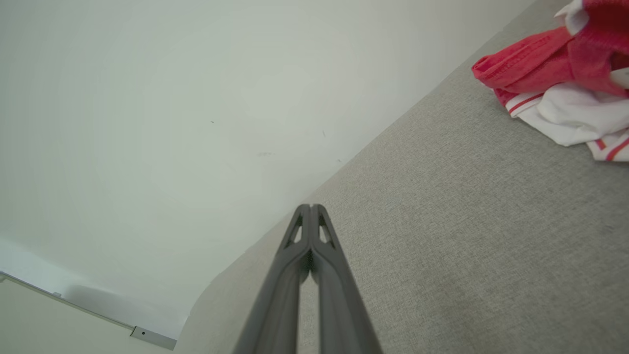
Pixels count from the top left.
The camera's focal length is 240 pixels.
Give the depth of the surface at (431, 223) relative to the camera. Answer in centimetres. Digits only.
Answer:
20.8
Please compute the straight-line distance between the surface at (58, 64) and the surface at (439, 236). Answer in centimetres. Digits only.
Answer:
65.4
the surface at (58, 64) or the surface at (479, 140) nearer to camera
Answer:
surface at (479, 140)
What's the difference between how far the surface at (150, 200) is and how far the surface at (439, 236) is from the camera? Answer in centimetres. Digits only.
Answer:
35.3
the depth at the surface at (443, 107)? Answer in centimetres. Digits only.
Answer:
30.9
